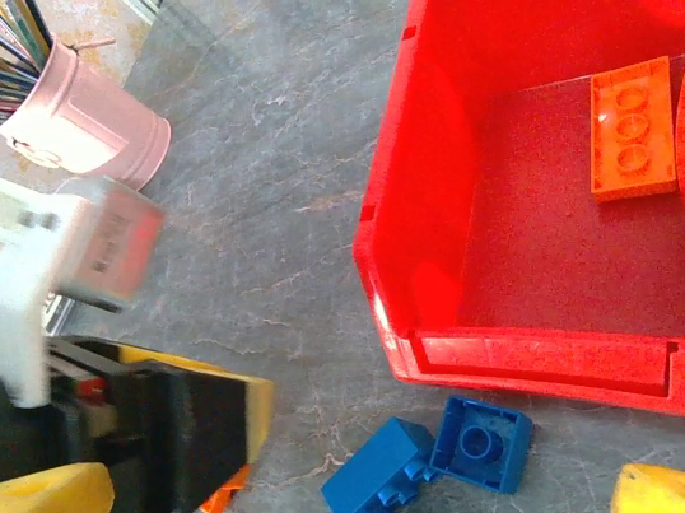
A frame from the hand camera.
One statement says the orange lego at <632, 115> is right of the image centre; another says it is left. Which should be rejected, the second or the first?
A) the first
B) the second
B
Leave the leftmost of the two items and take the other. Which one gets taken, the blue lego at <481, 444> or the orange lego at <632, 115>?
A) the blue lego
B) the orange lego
B
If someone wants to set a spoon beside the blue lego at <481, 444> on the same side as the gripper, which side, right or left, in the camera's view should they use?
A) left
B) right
A
